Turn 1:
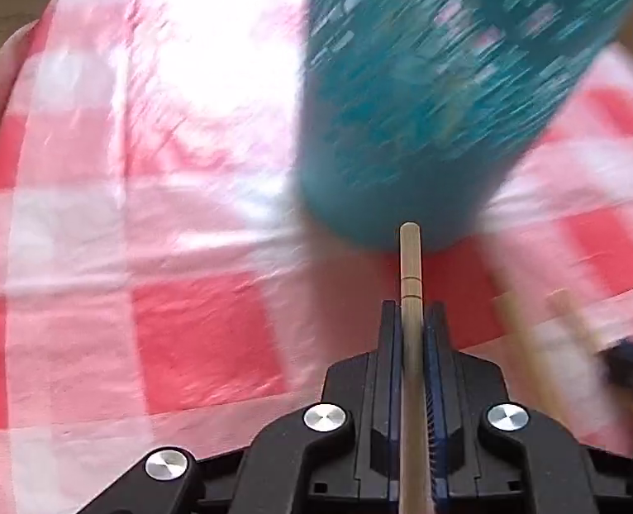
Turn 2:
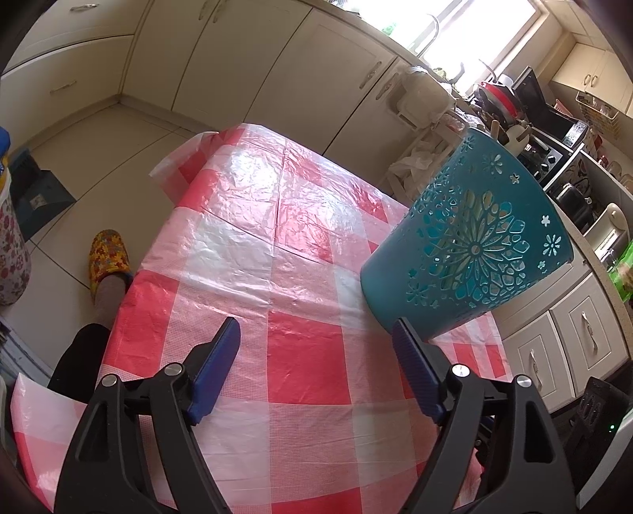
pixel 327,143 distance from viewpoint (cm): 94.9
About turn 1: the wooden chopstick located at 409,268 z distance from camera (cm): 13.7
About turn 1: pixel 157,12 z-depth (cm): 31.9
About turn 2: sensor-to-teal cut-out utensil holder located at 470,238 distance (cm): 13.0
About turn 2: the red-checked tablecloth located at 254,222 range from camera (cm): 18.4
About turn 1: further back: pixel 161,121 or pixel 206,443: pixel 161,121
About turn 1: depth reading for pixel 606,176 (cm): 29.5
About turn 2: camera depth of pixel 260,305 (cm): 14.4
